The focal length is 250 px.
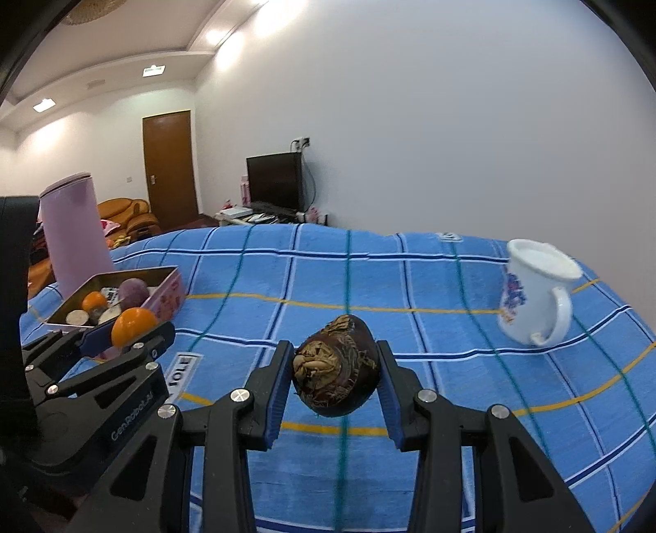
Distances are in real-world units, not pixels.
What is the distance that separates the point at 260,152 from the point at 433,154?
1677 mm

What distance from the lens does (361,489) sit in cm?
11.6

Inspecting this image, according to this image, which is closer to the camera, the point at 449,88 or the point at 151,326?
the point at 151,326

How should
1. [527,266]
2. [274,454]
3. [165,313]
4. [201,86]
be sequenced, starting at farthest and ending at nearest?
[201,86] → [165,313] → [527,266] → [274,454]

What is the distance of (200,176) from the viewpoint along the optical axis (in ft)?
11.739

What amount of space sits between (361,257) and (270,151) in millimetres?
2105

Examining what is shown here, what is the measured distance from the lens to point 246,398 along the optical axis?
72mm

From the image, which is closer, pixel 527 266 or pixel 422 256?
pixel 527 266

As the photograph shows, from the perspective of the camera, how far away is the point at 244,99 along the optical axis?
2.039m

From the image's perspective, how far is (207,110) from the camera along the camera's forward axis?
9.006ft

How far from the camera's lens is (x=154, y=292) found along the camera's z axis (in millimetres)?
244

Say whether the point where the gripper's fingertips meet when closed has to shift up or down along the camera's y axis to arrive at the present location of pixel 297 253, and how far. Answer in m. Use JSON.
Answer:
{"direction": "up", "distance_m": 0.078}

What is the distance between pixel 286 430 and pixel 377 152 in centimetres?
146.2

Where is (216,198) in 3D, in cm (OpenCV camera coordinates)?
(-166.4, -122.0, 325.9)

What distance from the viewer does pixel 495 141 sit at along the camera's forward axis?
0.825m

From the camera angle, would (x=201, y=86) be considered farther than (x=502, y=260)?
Yes

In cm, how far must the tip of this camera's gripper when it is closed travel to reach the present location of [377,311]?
17.2

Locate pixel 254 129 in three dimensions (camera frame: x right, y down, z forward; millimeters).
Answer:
(-746, -1500, 2070)

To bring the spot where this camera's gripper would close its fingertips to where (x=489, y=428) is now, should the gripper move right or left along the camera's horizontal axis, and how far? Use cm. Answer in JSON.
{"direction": "right", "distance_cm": 4.7}

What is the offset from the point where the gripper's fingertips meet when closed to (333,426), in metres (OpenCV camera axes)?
(0.001, 0.067, 0.032)

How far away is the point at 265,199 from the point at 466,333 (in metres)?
2.071

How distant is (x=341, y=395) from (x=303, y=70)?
2120mm

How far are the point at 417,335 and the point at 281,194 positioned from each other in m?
1.832

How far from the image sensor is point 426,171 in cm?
114.5

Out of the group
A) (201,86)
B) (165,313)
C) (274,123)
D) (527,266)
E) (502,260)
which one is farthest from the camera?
(201,86)

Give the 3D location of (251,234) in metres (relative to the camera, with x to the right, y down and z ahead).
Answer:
(-0.124, -0.076, 0.379)

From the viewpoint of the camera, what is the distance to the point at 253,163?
1.990 meters
